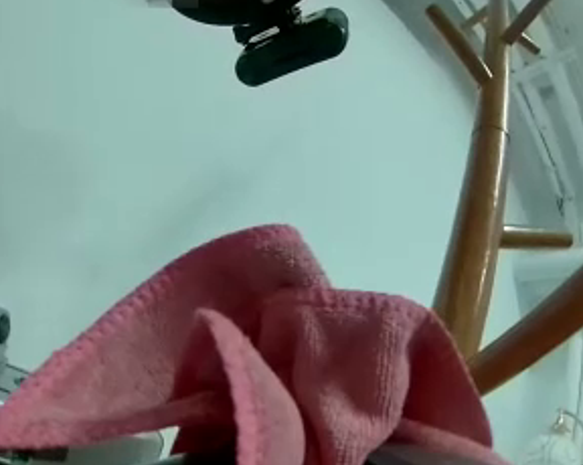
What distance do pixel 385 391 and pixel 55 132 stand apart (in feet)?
2.135

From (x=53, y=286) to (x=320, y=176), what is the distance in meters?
0.647

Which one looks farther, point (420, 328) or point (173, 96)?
point (173, 96)

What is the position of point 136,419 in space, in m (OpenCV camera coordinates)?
(-0.052, 0.058, 0.082)

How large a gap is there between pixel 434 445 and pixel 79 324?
54.8cm

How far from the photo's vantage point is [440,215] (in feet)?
3.861

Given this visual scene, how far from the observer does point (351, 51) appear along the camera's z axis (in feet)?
3.340

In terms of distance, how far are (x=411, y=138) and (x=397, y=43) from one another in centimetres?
48.7

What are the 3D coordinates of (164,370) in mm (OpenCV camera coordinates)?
(-44, 46, 93)

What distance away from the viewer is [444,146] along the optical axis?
1.314 meters

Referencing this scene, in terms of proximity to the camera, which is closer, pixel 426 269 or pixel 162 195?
pixel 162 195

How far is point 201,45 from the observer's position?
27.03 inches

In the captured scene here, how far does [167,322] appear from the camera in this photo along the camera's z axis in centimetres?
9.8

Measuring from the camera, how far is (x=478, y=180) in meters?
0.195

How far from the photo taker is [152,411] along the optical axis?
3.34 inches

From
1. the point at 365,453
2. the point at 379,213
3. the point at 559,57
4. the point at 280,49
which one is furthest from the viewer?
the point at 559,57

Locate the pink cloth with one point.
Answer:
[272, 381]

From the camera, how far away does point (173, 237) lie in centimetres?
56.9
